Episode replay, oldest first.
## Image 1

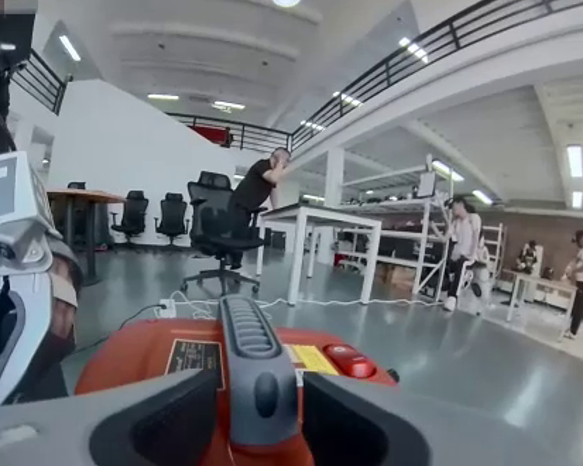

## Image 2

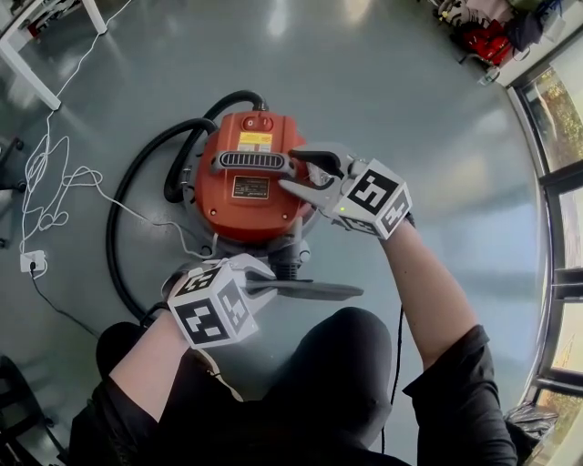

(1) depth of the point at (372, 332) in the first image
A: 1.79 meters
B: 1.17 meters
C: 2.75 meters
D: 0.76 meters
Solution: B
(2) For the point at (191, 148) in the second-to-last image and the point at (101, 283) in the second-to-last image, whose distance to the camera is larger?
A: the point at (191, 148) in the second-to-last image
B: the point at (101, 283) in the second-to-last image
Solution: A
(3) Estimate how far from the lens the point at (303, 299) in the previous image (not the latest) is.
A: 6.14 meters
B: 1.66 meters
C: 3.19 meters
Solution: B
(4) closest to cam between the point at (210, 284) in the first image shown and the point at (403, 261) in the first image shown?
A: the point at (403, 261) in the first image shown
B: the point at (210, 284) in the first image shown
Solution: B
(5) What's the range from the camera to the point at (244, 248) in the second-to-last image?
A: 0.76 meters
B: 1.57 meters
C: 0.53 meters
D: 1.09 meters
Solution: B
